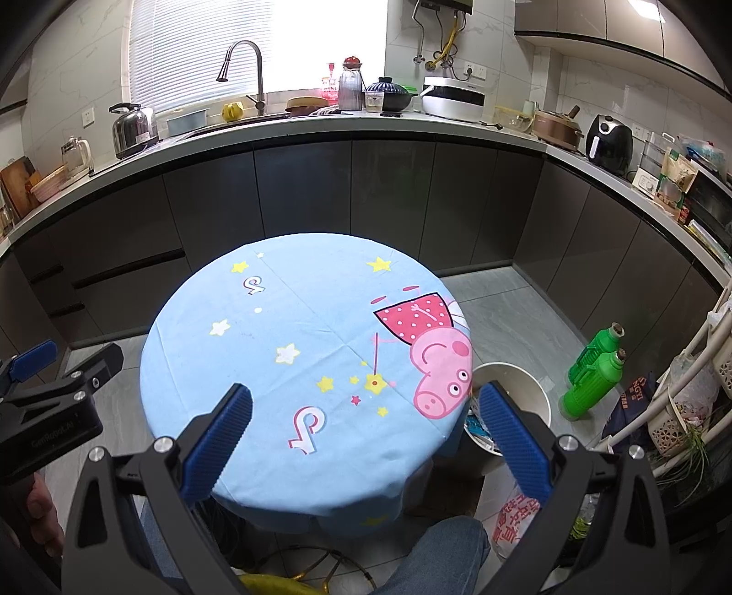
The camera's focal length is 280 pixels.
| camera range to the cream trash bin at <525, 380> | 0.486 m |
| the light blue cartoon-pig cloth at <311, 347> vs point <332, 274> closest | the light blue cartoon-pig cloth at <311, 347> |
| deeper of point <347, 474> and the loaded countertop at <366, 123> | the loaded countertop at <366, 123> |
